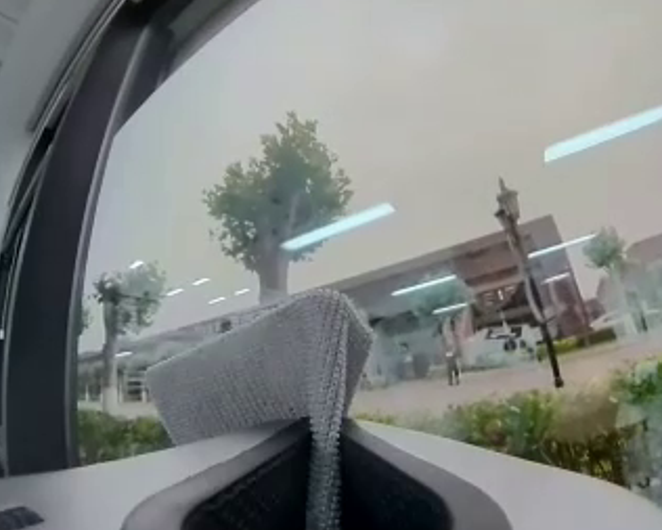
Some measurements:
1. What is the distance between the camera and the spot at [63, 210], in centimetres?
60.4 cm.
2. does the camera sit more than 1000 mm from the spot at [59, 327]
no
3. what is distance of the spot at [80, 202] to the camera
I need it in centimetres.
64.2 cm from the camera.
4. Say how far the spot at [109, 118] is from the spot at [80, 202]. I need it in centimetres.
Looks like 28.7 cm.
